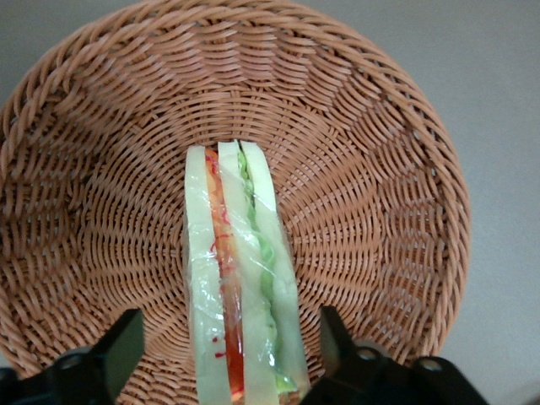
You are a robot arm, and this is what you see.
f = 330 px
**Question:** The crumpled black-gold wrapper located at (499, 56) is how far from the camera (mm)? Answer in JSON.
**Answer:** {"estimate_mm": null}

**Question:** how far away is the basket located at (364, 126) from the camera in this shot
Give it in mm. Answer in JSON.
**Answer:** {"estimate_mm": 207}

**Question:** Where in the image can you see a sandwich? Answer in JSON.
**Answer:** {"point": [241, 278]}

